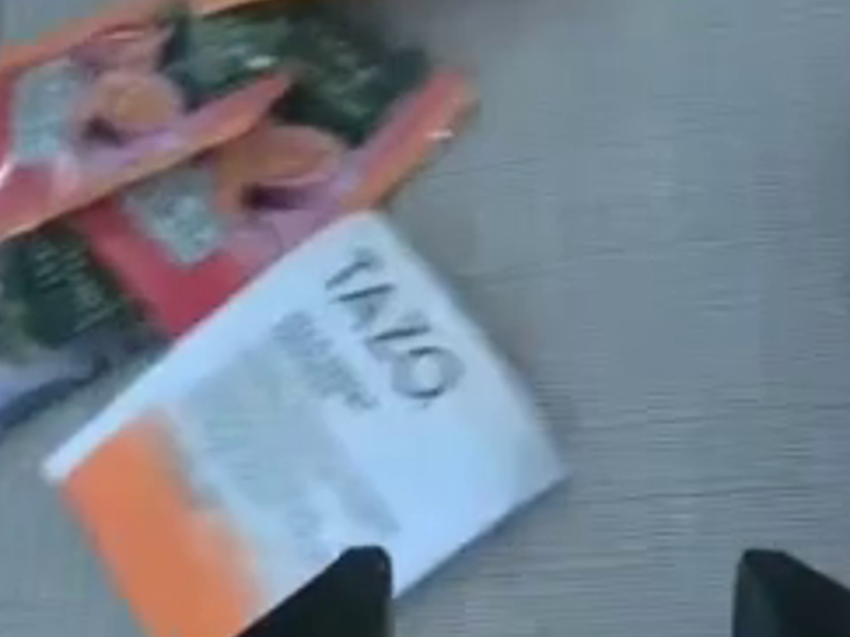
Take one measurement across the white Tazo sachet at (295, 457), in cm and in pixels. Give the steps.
Real size ≈ 8.2 cm
Edge pixels: (116, 583), (477, 330)
Apparent size = √((477 - 116)² + (583 - 330)²) = 441 px
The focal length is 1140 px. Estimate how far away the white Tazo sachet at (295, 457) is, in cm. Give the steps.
Distance = focal length · real size / apparent size = 1140 · 8.2 / 441 = 21.2 cm
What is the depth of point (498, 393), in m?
0.202
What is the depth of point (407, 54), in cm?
23.3
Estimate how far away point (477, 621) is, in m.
0.191
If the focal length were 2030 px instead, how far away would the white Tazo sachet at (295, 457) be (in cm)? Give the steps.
Distance = focal length · real size / apparent size = 2030 · 8.2 / 441 = 37.7 cm
